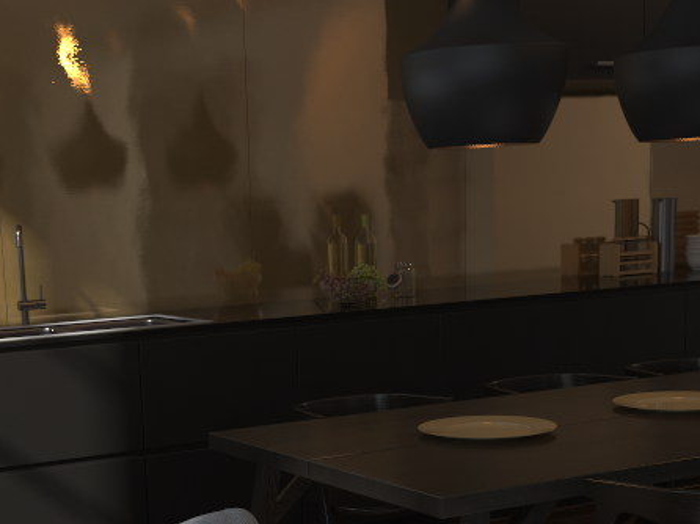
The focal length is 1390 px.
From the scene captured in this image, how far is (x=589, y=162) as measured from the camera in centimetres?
672

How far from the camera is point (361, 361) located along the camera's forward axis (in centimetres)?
525

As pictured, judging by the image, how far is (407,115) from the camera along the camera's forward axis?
618cm

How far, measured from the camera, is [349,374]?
17.1 feet

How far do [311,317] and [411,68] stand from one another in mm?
1742

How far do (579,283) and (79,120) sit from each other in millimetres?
2290

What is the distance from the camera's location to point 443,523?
5.52 metres

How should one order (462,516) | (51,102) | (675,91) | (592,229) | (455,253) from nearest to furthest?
(462,516)
(675,91)
(51,102)
(455,253)
(592,229)

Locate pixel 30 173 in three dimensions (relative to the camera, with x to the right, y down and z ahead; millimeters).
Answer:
(-1208, -341, 5271)

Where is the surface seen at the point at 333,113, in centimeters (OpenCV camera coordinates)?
(-8, -61, 598)

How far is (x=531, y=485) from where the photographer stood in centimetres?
303

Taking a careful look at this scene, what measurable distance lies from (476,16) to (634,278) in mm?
3086

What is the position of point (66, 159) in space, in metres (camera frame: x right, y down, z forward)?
(-1.08, -0.40, 5.35)

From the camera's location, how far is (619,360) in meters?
5.92

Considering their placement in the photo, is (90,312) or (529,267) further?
(529,267)

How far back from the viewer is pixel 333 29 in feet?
19.6

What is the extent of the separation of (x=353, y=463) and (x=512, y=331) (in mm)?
2406

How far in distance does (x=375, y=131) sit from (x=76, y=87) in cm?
136

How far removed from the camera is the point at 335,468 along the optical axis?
10.7 feet

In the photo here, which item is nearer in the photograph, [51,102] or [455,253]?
[51,102]

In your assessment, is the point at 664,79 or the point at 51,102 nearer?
the point at 664,79

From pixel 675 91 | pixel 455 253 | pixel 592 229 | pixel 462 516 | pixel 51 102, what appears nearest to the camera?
pixel 462 516

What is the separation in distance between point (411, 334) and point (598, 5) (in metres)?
1.68
